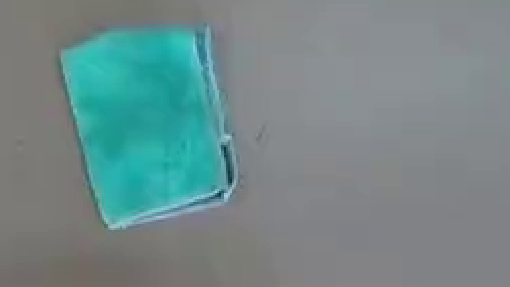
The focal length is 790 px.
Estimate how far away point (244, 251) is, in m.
0.644
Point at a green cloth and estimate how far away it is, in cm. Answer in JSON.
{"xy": [149, 129], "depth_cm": 62.3}
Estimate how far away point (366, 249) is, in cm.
63.8
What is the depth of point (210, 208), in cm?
64.2
